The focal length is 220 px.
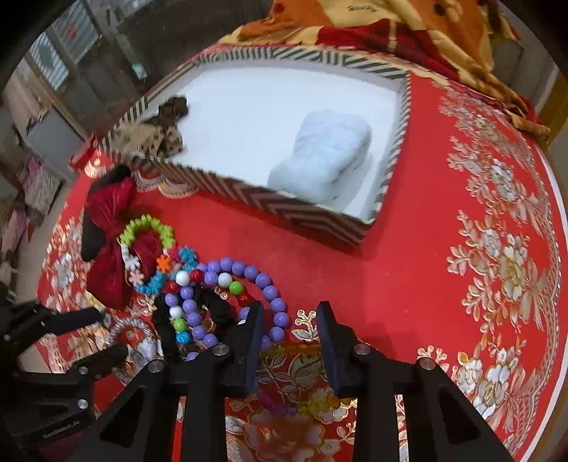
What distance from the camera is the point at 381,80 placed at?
0.613 ft

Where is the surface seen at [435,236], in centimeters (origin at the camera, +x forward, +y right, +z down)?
(13.6, 11.2, -1.2)

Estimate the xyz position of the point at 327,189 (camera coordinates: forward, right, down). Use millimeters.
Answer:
(120, 24, -36)

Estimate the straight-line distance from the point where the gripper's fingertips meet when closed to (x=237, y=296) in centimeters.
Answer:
3.3

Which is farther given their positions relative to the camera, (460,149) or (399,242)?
(460,149)

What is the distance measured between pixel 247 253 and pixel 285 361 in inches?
2.96

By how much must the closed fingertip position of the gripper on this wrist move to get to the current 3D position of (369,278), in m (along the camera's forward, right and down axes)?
(0.004, 0.052, -0.020)

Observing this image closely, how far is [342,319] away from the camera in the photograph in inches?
5.01

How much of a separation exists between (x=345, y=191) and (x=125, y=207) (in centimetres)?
17.2

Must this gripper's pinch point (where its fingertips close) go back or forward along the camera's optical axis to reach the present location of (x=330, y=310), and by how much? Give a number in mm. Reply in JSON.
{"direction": "back", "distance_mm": 26}

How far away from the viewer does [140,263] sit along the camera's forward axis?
0.457ft

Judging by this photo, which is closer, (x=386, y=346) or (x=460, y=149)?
(x=386, y=346)

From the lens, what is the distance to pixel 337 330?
0.089m

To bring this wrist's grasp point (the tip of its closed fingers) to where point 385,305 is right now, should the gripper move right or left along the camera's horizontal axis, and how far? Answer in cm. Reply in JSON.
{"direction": "right", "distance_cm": 6.2}

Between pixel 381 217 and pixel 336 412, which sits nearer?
pixel 336 412

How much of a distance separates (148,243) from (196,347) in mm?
84

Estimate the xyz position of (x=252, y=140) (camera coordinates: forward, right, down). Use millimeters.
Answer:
(179, -30, -101)

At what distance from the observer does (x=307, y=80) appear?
0.210 metres

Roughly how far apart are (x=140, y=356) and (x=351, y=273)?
0.171 metres

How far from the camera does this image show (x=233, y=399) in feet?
0.382

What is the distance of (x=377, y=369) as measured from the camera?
0.064 metres

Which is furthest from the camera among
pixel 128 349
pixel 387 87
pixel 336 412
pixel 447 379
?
pixel 387 87

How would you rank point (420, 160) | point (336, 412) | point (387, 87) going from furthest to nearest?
point (387, 87)
point (420, 160)
point (336, 412)

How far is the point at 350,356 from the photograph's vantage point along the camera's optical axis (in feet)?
0.242

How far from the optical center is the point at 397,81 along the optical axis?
177mm

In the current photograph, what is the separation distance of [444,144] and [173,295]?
280 millimetres

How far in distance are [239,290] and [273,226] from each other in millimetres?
50
